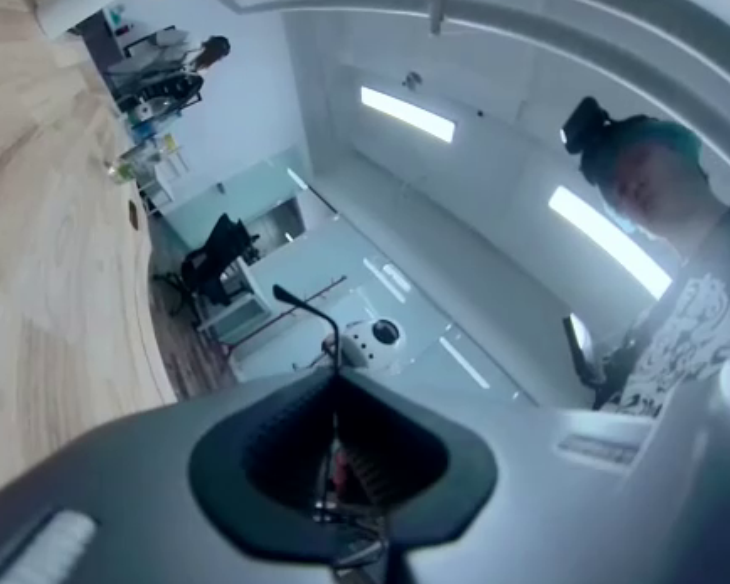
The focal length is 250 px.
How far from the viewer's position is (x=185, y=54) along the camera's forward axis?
0.991 metres

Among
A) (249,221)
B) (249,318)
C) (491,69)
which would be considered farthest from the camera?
(249,221)

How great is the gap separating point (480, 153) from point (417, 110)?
94.1 centimetres

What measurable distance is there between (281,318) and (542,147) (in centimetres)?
336.8

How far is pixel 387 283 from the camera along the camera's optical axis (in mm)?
3379

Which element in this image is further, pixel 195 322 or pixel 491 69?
pixel 195 322

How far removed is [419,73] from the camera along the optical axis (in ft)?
7.171

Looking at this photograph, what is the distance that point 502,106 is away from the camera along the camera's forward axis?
1875 mm

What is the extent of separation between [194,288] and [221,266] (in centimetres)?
38.8

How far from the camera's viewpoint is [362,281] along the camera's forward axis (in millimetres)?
3353

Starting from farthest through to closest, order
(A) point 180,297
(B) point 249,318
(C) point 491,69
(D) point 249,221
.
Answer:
(D) point 249,221
(B) point 249,318
(A) point 180,297
(C) point 491,69

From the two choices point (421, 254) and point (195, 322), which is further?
point (421, 254)

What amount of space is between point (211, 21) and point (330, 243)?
3.191m

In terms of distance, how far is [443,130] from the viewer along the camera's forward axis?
202.1cm

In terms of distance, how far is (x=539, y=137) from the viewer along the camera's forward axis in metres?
1.838

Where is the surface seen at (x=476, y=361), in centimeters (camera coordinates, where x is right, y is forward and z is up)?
(134.7, 303.8, -85.4)

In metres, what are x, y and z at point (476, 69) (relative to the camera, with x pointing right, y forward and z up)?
(1.127, 1.751, 1.989)

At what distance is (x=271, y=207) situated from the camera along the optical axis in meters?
4.042

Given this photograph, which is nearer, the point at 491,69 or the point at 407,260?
the point at 491,69

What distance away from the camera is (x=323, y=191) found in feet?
13.197

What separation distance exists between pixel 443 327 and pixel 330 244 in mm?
1883

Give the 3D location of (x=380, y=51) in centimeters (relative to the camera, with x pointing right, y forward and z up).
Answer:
(28.9, 224.8, 285.5)

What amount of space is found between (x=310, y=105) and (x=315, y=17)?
4.119ft
